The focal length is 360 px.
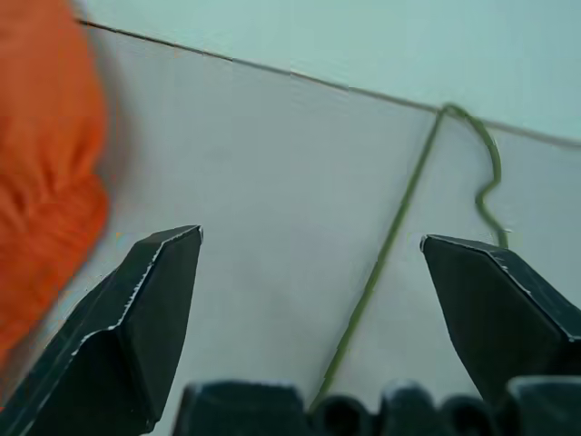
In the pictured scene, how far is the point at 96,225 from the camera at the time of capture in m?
0.197

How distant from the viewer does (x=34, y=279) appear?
0.178 meters

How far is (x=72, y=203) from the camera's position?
194mm

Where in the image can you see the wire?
(387,246)

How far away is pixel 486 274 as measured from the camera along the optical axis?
0.074 metres

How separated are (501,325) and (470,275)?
0.51 inches

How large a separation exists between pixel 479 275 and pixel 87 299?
78mm

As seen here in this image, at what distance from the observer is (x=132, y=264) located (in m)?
0.069

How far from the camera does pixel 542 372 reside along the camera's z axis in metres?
0.061

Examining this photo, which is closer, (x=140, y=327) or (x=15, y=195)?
(x=140, y=327)

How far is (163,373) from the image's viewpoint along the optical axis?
7.1cm

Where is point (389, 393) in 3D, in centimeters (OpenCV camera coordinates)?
(1.8, 3.0, 6.1)

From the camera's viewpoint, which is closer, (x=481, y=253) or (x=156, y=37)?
(x=481, y=253)

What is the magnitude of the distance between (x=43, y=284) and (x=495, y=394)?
0.198 metres

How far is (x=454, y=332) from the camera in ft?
0.281

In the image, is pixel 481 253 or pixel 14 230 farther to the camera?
pixel 14 230

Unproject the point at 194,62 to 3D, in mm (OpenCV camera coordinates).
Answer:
(-72, -123, 285)
